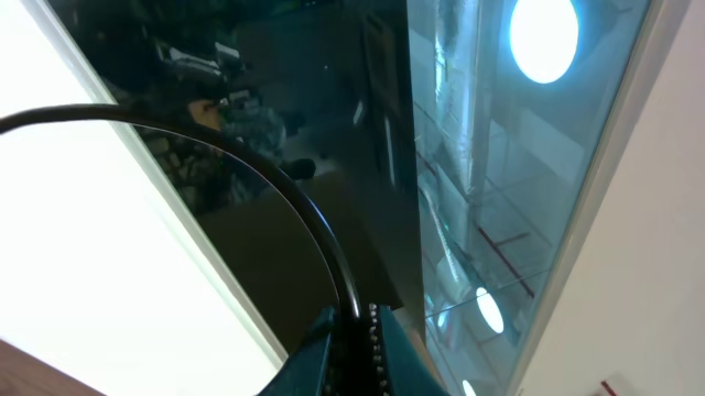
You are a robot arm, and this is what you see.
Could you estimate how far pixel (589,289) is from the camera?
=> Its depth is about 132.3 centimetres.
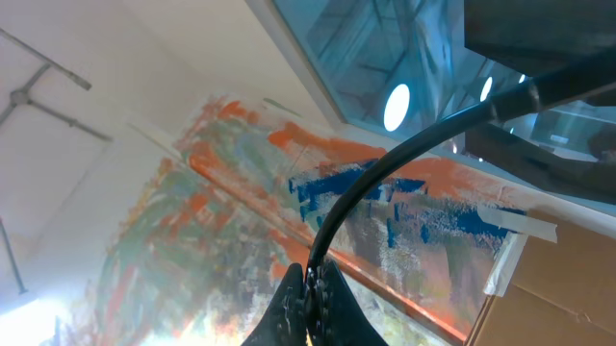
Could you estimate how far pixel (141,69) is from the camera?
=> Its depth is about 179.9 centimetres.
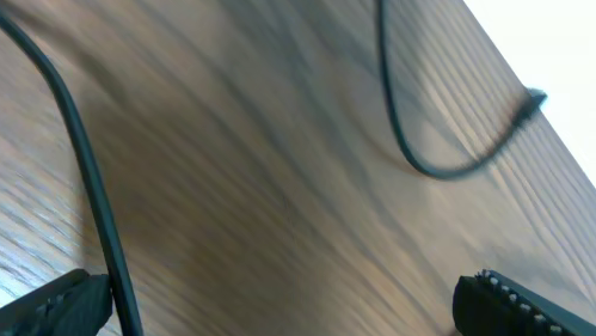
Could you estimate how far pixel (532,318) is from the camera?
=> Its depth is about 7.6 centimetres.
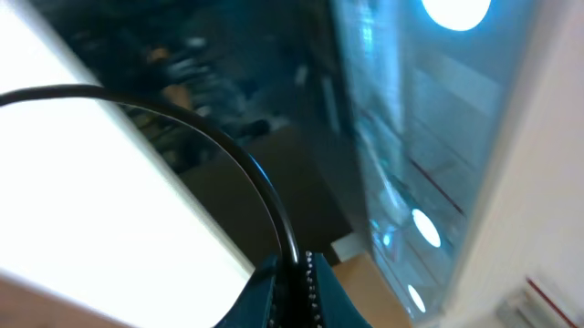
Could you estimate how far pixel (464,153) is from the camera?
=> Its depth is about 111.6 centimetres.
